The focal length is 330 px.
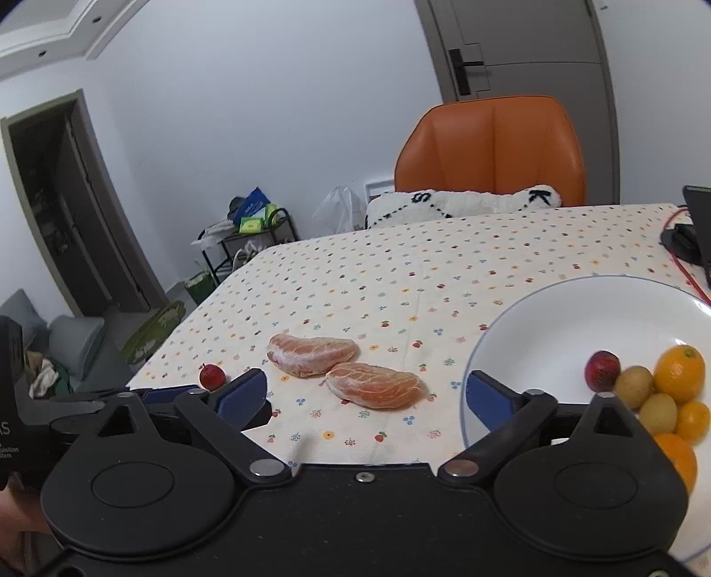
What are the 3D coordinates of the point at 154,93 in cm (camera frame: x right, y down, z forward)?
(-145.9, -138.5, 162.9)

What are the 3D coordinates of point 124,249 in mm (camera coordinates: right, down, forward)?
(-1972, -364, 2175)

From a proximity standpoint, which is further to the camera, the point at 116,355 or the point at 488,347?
the point at 116,355

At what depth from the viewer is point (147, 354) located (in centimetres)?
184.7

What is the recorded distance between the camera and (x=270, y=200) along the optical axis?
1.908 m

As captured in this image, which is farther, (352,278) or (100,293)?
(100,293)

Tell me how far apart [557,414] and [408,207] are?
69.8 centimetres

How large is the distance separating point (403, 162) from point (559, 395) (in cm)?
72.3

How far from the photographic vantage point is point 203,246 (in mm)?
1873

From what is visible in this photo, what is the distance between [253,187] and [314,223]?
45.4 cm

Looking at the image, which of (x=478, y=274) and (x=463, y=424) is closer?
(x=463, y=424)

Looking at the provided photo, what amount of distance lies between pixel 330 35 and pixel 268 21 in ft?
1.288

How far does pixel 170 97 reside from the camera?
1.633 m

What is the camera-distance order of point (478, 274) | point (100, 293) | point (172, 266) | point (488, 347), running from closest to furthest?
point (488, 347)
point (478, 274)
point (172, 266)
point (100, 293)

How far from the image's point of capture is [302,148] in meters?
1.678

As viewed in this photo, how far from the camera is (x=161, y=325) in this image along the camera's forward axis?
2136mm

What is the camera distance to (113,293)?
2.559 m

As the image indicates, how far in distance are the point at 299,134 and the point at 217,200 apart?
2.542 feet

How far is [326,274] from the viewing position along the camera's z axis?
41.6 centimetres

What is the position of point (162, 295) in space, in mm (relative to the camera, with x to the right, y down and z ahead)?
(-1687, 18, 2394)

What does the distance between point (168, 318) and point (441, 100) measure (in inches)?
92.10

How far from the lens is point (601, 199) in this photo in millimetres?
1371

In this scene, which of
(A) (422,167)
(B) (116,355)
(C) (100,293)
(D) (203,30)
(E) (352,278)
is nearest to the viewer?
(E) (352,278)
